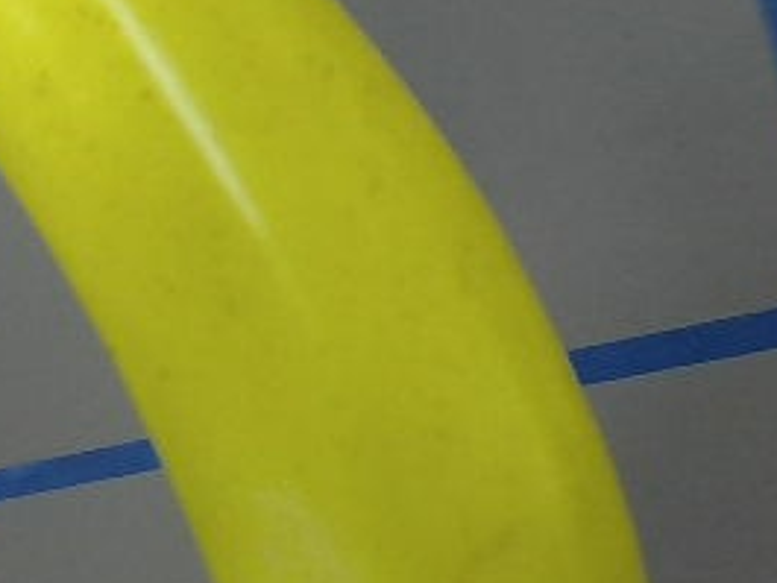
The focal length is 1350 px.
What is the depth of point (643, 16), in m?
0.362
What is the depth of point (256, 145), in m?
0.120
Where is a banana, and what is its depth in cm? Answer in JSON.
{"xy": [297, 279], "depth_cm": 11.7}
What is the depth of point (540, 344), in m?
0.125
